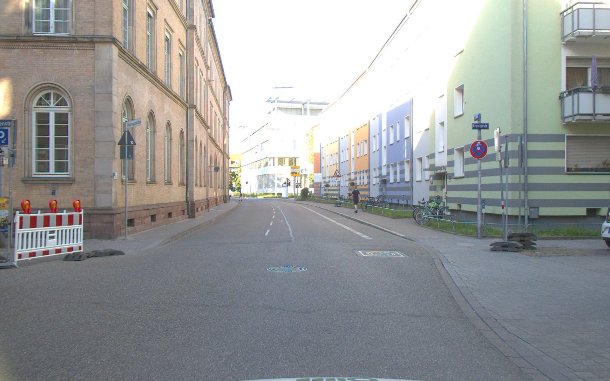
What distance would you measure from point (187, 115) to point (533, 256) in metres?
20.7

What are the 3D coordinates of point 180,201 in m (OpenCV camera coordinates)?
(-6.66, 0.67, 26.36)

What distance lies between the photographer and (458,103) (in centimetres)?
2448

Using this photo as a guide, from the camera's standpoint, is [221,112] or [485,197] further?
[221,112]

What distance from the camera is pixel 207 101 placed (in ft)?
123

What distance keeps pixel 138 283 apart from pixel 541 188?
49.8 ft

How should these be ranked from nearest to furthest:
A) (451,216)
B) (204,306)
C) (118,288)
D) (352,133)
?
(204,306) < (118,288) < (451,216) < (352,133)

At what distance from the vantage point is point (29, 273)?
9556 millimetres

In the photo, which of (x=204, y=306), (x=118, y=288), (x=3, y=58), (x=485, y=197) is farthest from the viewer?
(x=485, y=197)

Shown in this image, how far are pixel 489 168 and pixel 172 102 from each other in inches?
582

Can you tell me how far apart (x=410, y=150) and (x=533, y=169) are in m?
14.5

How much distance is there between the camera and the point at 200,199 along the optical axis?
105 feet

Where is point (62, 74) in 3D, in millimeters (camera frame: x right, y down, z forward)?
(-7661, -3336, 15860)

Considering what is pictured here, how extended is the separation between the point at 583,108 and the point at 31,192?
1819cm

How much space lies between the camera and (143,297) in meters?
7.26

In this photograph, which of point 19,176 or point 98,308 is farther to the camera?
point 19,176

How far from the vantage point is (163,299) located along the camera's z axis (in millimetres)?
7071

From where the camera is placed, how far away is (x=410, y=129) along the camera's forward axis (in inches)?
1291

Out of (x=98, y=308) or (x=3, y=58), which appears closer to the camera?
(x=98, y=308)

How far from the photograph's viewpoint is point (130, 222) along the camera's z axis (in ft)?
59.6

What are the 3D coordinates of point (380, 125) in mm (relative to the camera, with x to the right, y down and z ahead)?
(5854, -4857, 42549)

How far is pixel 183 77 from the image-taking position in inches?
1090

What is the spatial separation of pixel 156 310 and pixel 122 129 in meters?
11.9
